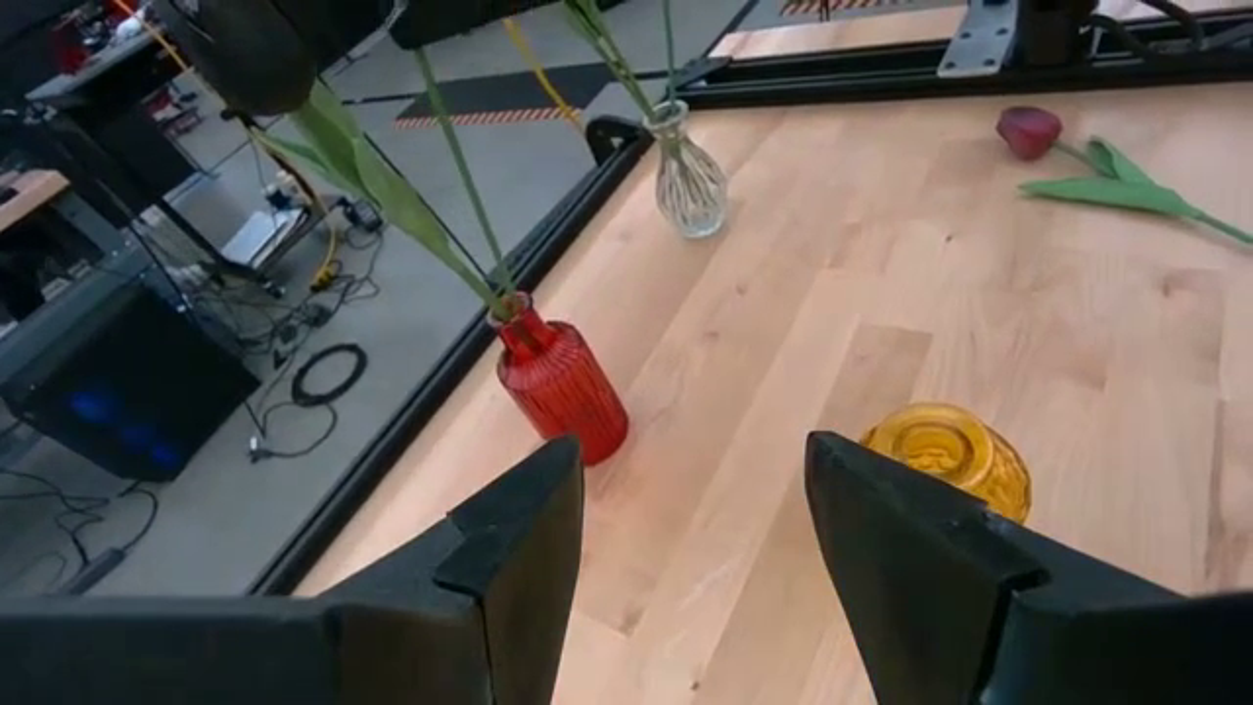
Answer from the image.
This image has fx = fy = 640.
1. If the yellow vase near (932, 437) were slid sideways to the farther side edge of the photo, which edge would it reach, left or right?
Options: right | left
left
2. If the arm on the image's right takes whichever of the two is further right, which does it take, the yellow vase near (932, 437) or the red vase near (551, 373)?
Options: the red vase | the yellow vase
the yellow vase
